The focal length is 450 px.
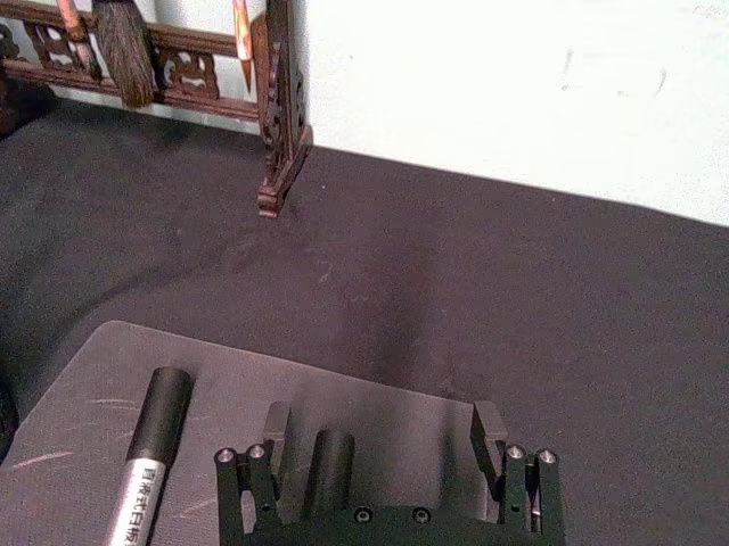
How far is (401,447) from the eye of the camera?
22.5cm

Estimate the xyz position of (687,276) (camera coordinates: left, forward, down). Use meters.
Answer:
(-0.232, 0.316, 0.003)

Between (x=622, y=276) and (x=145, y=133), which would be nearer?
(x=622, y=276)

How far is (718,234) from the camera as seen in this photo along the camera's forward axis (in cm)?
34.8

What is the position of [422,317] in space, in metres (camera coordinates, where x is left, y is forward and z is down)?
(-0.038, 0.280, 0.028)

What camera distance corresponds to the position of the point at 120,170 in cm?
36.1

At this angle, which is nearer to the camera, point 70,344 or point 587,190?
point 70,344

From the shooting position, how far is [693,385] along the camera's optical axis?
0.260 meters

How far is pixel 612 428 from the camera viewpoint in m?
0.239

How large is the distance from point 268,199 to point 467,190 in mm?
161

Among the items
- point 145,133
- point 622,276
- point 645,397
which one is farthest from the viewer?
point 145,133

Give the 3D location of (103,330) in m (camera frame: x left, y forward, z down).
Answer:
(0.151, 0.260, 0.033)

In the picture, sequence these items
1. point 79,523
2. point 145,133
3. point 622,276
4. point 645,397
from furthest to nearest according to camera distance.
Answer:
1. point 145,133
2. point 622,276
3. point 645,397
4. point 79,523

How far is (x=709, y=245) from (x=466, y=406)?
0.817 feet

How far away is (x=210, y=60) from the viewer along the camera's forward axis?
30.6 cm

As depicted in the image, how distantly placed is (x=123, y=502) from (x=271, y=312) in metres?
0.124

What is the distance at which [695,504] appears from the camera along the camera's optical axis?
0.216 m

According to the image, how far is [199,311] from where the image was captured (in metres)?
0.274

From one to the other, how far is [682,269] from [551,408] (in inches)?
6.61

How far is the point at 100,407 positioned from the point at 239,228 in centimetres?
14.8

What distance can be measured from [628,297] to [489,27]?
0.671 feet

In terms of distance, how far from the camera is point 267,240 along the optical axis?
317 millimetres
